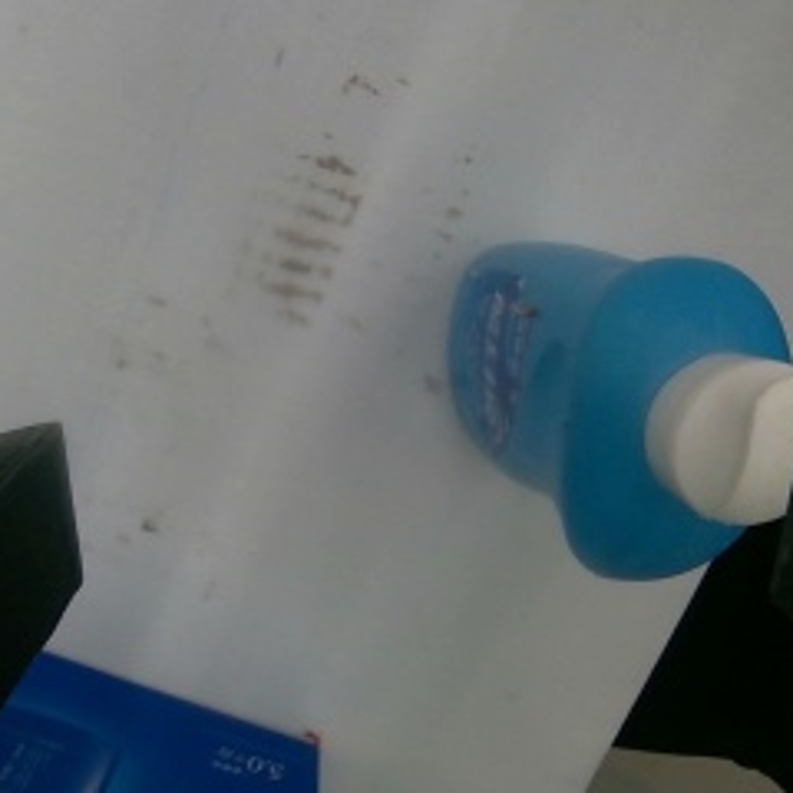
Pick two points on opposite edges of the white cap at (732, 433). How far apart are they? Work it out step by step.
Real span ≈ 3.1 cm
Endpoints: (691, 505), (774, 362)
Span in the image = √((774 - 691)² + (505 - 362)²) = 165 px
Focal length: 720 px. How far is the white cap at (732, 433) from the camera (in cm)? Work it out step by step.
Depth = focal length × real span / span in the image = 720 × 3.1 / 165 = 13.5 cm
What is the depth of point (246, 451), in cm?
32.6
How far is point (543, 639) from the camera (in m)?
0.353
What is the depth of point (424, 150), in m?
0.303
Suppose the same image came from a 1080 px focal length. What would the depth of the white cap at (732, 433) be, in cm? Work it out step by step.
Depth = focal length × real span / span in the image = 1080 × 3.1 / 165 = 20.3 cm
